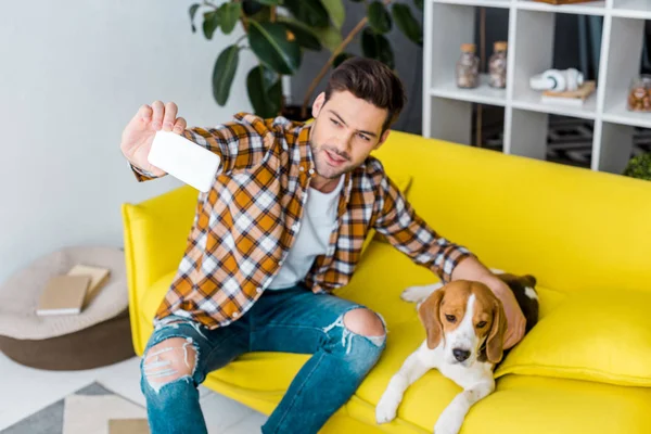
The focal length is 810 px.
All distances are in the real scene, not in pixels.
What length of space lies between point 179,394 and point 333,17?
1.83 m

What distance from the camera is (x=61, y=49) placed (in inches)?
113

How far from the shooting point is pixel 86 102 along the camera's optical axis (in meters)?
2.98

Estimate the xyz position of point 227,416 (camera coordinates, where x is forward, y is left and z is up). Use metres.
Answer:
(2.29, 0.28, -0.56)

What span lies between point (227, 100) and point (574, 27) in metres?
2.94

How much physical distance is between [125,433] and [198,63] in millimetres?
1660

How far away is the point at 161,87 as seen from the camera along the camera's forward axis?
323 cm

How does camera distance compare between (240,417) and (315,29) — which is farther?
(315,29)

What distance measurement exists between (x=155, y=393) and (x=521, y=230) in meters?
1.10

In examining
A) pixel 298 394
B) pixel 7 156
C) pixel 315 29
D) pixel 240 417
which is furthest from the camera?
pixel 315 29

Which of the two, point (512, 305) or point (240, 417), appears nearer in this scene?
point (512, 305)

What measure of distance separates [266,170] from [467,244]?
750 millimetres

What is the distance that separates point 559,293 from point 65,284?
1556 mm

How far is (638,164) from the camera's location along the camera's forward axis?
2473mm

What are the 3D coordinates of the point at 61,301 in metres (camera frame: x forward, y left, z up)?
(2.56, 0.84, -0.27)

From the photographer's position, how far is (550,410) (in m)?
1.66

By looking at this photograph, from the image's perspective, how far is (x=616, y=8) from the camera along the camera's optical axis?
232 cm

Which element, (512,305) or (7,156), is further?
(7,156)

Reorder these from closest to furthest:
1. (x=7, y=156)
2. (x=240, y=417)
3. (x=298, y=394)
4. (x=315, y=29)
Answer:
(x=298, y=394) < (x=240, y=417) < (x=7, y=156) < (x=315, y=29)

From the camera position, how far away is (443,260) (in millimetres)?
2020

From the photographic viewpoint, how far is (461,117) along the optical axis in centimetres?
296

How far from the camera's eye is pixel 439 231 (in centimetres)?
243

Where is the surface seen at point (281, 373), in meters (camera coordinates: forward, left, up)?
(1.99, 0.11, -0.39)
